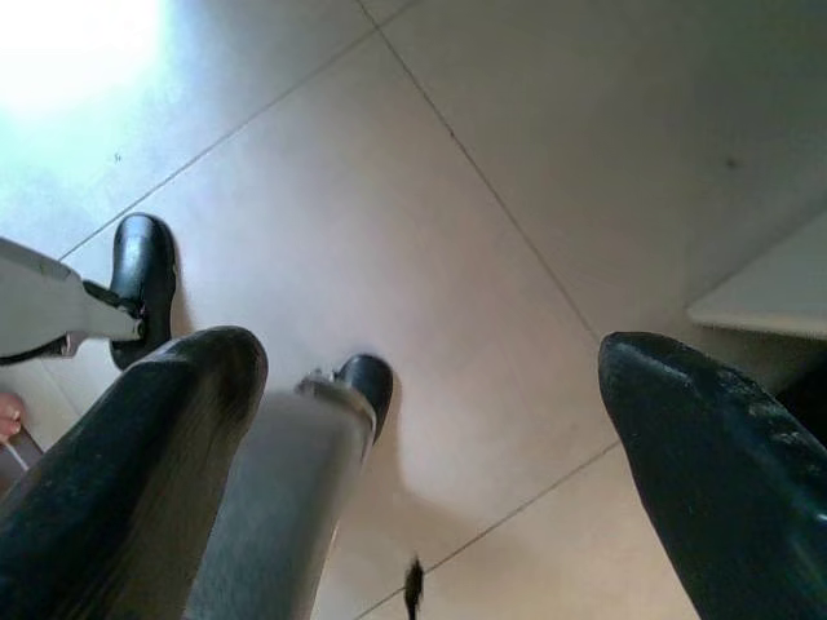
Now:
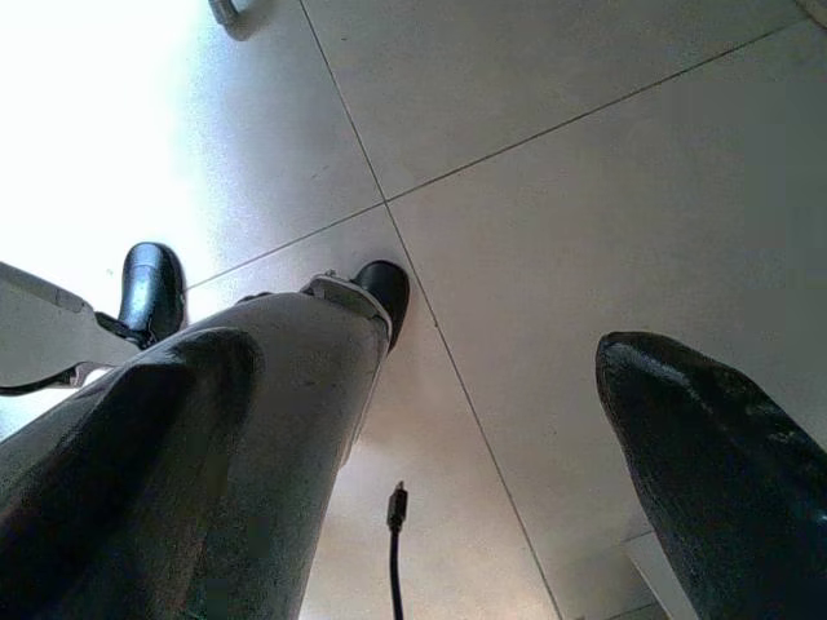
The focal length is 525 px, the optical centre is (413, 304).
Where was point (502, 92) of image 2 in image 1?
out of view
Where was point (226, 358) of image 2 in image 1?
on the gripper
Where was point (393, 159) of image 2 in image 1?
out of view
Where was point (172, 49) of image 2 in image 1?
out of view
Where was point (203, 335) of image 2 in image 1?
on the gripper
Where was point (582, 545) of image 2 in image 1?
[653, 324]
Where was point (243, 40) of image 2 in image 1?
out of view
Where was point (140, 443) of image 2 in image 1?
on the gripper
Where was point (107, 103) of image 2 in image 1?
out of view
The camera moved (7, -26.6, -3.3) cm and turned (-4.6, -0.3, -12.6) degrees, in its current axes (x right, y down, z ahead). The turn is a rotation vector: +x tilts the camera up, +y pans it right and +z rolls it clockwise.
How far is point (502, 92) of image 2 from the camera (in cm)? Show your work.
Match in image 1: out of view, so can't triangulate
Depth by eye ~ 57.6 cm
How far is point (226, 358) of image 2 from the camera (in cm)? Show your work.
Match in image 1: it moves with the camera, so can't triangulate
Depth by eye ~ 9.1 cm
